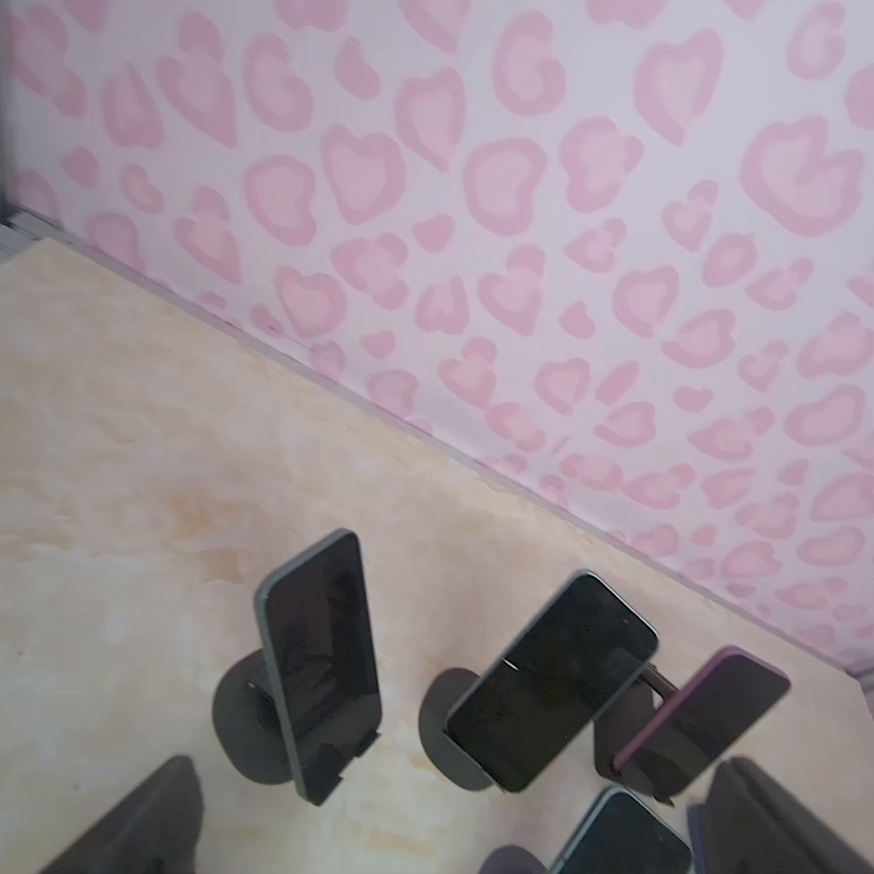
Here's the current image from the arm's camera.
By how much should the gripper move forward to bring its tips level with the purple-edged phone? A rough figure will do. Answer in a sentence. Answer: That'd be 9 in.
